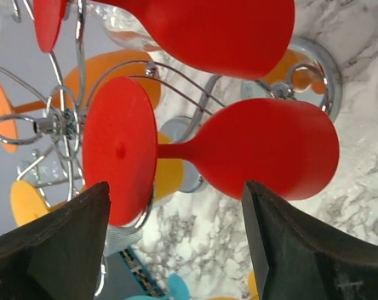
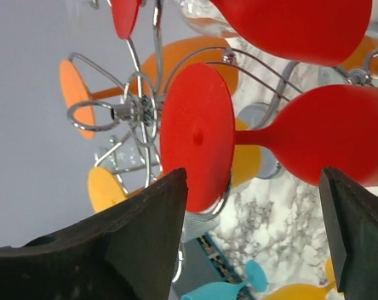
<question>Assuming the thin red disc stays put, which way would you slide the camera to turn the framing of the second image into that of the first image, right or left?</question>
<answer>right</answer>
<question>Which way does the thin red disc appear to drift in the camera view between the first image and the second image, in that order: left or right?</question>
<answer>right</answer>
